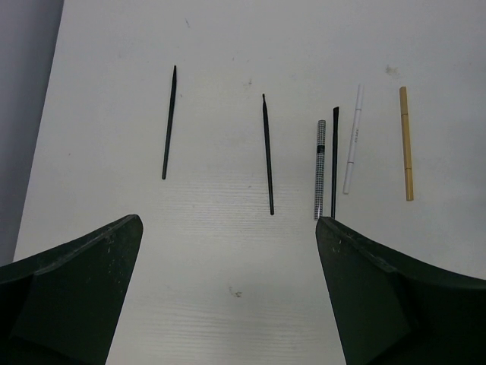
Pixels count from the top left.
Question: If the camera were pointing due north, would the tan pencil @ (404,104) be west or east of the patterned silver stick @ (321,125)?
(A) east
(B) west
Answer: A

Question: With a horizontal ruler's zero at the left edge of the photo, which has the smaller reading, the black pencil @ (175,75) or the patterned silver stick @ (321,125)?
(A) the patterned silver stick
(B) the black pencil
Answer: B

Question: A puck slides from the tan pencil @ (404,104) horizontally toward the left border of the image. Will it go over the image's central vertical line?
(A) no
(B) yes
Answer: B

Question: A cursor meant for the white pencil @ (353,142) was placed on the black pencil @ (175,75) by mistake. Which direction, as seen in this photo, corrects it: right or left?
(A) left
(B) right
Answer: B

Question: After turning the picture upside down, would the white pencil @ (353,142) end up nearer the bottom edge than the black pencil @ (175,75)?
(A) yes
(B) no
Answer: B

